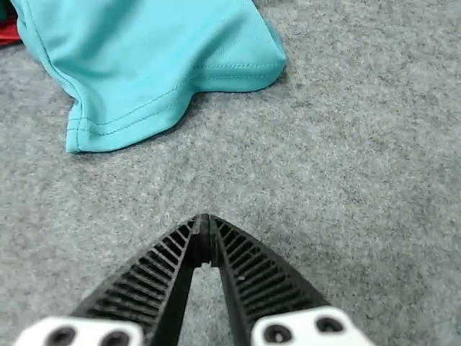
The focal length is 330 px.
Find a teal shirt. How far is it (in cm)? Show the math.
Pixel: (159, 58)
Edges: (52, 76), (279, 76)
Span in the image = 279 - 52 = 227 px
Actual span: about 13.3 cm
Depth = focal length * actual span / span in the image = 330 * 13.3 / 227 = 19.3 cm
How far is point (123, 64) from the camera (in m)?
0.20
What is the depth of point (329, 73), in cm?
19.9
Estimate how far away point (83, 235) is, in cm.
17.6
